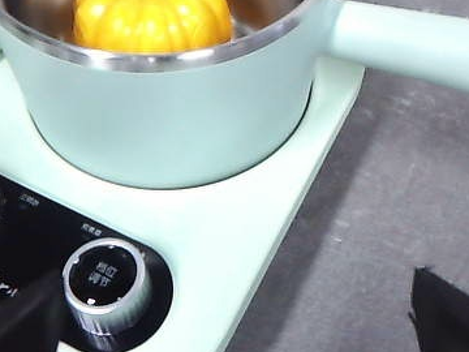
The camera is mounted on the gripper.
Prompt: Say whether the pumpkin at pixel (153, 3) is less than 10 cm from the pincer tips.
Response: no

